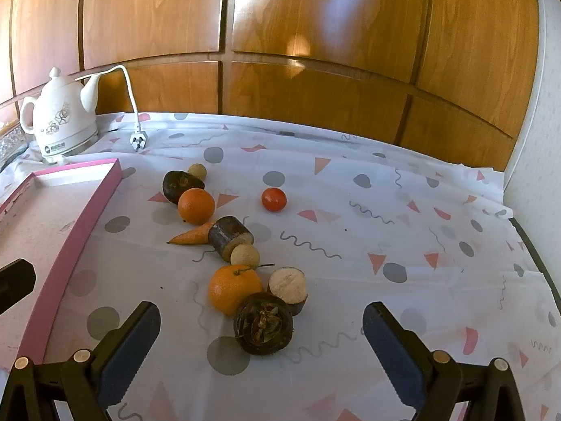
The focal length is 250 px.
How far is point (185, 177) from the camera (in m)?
0.29
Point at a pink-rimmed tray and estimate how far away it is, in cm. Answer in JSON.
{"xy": [46, 204], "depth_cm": 26.1}
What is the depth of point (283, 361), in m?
0.16
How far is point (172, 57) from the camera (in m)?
0.41
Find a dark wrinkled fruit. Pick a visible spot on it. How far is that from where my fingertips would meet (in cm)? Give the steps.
Where the fingertips would meet: at (263, 297), depth ≈ 12.9 cm
Dark wrinkled fruit: at (263, 324), depth ≈ 15.4 cm
Forward = object depth - fingertip depth = 15.4 - 12.9 = 2.5 cm
Right of the fingertips ≈ 0.0 cm
Down from the fingertips ≈ 2.6 cm
Straight-line distance = sqrt(forward^2 + right^2 + down^2) = sqrt(2.5^2 + 0.0^2 + 2.6^2) = 3.6 cm
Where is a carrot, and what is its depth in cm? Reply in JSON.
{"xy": [197, 236], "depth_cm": 23.7}
